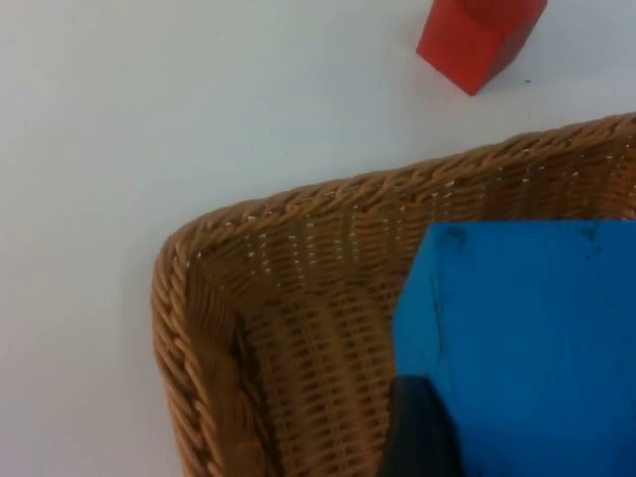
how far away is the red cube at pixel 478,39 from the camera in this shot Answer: 356 millimetres
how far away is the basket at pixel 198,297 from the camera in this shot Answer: 257 millimetres
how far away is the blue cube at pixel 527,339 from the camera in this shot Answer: 121 millimetres
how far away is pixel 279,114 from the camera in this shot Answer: 367 millimetres
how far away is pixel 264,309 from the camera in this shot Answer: 300 millimetres
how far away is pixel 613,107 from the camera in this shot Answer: 400 millimetres
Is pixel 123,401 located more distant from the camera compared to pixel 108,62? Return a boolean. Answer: false
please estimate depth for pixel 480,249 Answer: 126 millimetres
